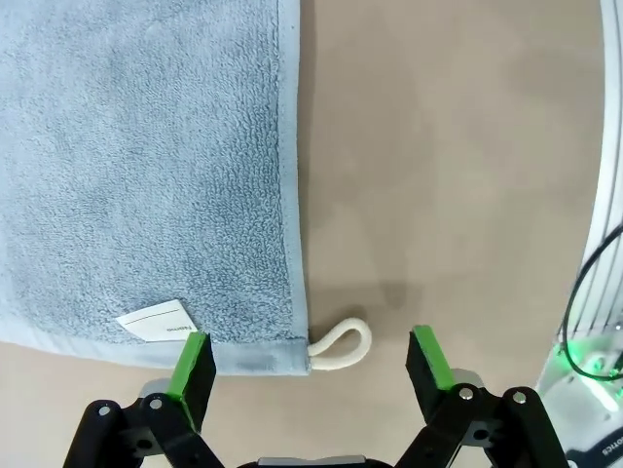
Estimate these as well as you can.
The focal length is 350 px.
I want to know how far the small white label at (157, 323) is from the point at (580, 44). Report lengths in cm.
Answer: 24.6 cm.
Would you say the small white label at (157, 323) lies more than 37 cm from where the camera is? Yes or no?
Answer: No.
For this image, determine the depth of the point at (137, 340). Report lengths in cm.
Answer: 16.7 cm.
I'm checking: the point at (582, 76) further than 5.3 cm from the camera? Yes or no?
Answer: Yes.
